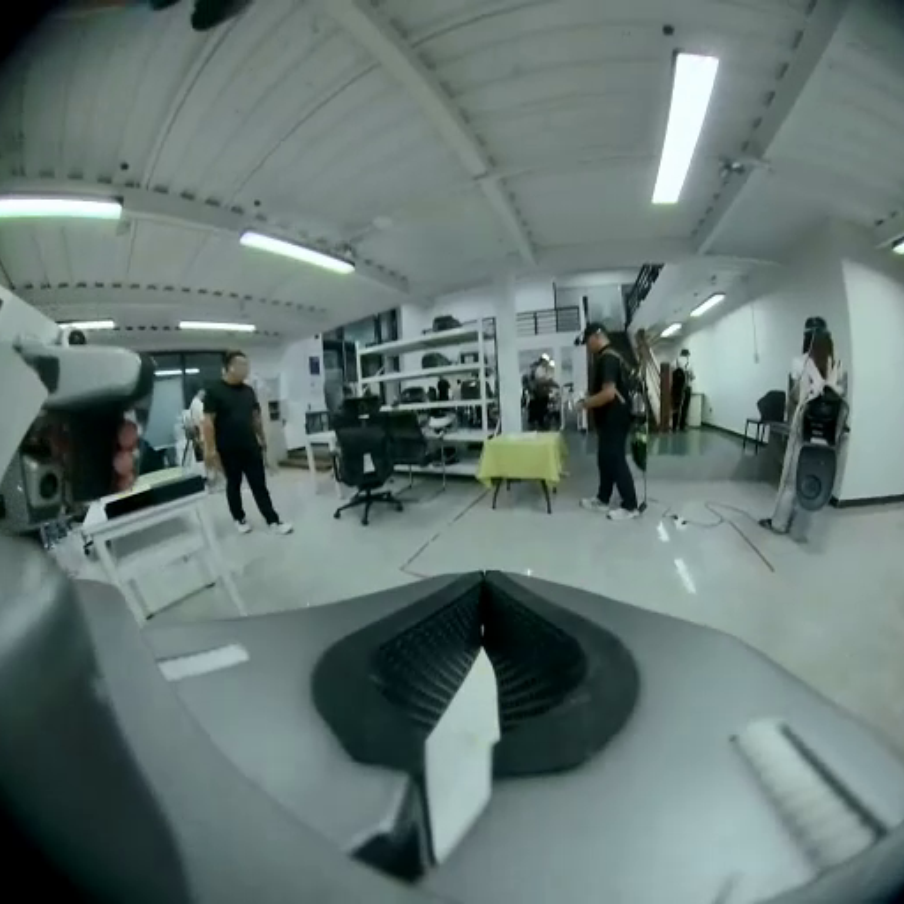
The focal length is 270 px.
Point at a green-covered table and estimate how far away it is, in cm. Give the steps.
Position in the image: (521, 458)
Endpoints: (480, 465), (560, 473)
Size in the image = √((560 − 480)² + (473 − 465)²) = 80 px
True size ≈ 75.5 cm
Depth = focal length × true size ÷ size in the image = 270 × 75.5 ÷ 80 = 254.8 cm
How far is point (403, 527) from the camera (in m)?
2.382
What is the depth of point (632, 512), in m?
2.235
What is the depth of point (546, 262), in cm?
307.9
